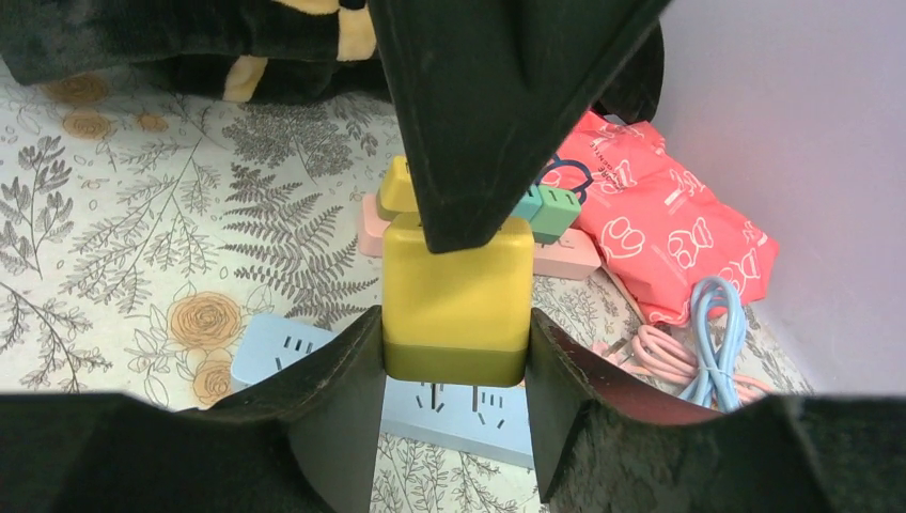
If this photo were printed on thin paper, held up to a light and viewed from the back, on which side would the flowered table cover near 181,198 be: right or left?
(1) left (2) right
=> (2) right
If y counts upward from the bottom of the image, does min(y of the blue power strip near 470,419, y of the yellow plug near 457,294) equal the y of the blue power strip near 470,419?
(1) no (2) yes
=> (2) yes
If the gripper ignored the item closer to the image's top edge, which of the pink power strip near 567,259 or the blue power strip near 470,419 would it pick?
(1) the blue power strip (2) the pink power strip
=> (1) the blue power strip
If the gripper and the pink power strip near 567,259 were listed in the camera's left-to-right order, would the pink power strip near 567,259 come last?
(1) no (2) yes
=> (2) yes
